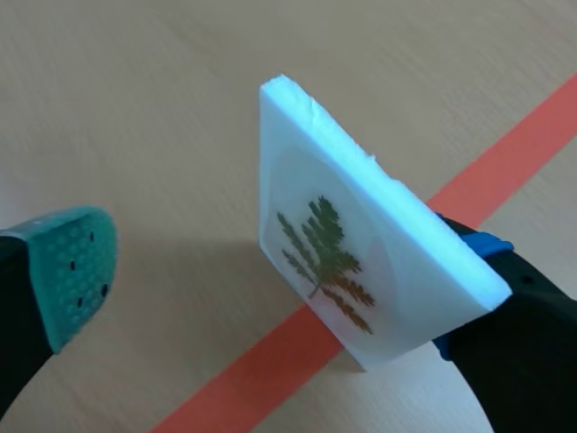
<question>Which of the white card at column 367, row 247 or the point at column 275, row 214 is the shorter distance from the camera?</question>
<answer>The white card at column 367, row 247.</answer>
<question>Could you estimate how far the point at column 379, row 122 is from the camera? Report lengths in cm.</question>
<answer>19.4cm.</answer>
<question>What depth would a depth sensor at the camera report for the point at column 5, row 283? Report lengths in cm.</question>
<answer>9.1cm.</answer>
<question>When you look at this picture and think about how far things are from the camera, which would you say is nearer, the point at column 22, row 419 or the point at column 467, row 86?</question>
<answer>The point at column 22, row 419.</answer>
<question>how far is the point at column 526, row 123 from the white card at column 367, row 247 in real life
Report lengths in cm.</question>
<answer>14.8cm.</answer>
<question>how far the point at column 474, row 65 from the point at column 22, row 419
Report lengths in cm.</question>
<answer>22.6cm.</answer>
